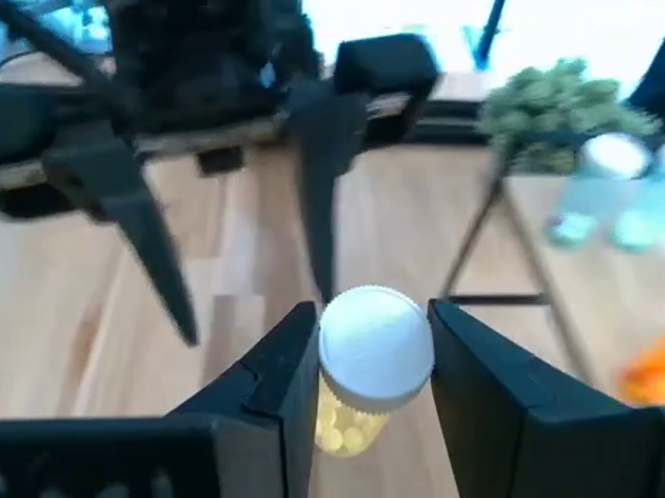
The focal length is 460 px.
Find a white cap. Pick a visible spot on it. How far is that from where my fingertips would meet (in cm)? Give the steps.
Where the fingertips would meet: pixel (376, 319), depth ≈ 10.9 cm
White cap: pixel (373, 326), depth ≈ 9.7 cm
Ahead = object depth − fingertip depth = 9.7 − 10.9 = -1.2 cm
Right of the fingertips ≈ -0.2 cm
Down from the fingertips ≈ 0.0 cm
Total distance = √(ahead² + right² + down²) = √((-1.2)² + (-0.2)² + 0.0²) = 1.2 cm
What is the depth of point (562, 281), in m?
0.247
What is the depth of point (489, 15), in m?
2.370
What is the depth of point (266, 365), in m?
0.073
